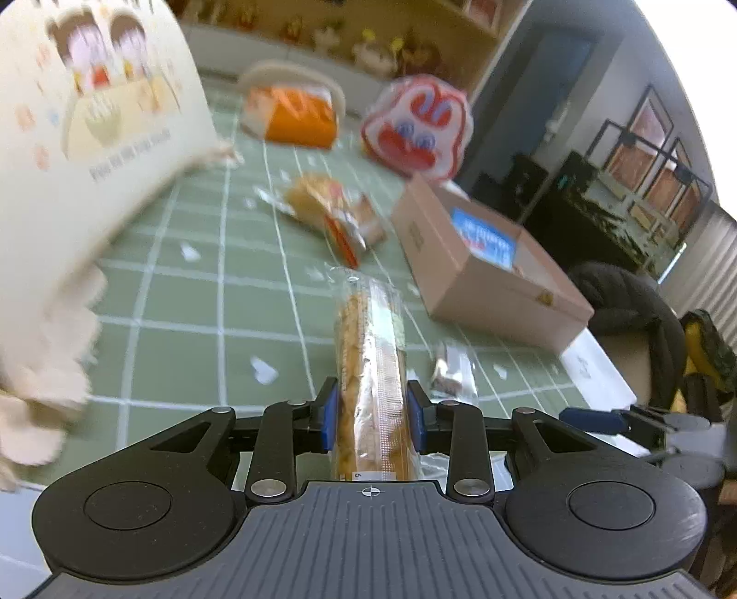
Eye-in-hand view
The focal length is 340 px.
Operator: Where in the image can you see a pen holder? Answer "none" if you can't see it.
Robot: none
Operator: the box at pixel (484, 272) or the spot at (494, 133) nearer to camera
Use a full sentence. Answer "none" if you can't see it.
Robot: Between the box at pixel (484, 272) and the spot at (494, 133), the lens is nearest to the box at pixel (484, 272).
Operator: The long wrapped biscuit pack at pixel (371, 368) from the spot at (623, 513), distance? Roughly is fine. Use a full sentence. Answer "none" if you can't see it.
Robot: The spot at (623, 513) lies at a distance from the long wrapped biscuit pack at pixel (371, 368) of about 11 centimeters.
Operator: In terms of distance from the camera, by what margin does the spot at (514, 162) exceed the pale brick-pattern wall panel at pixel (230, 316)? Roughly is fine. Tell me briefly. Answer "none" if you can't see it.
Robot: none
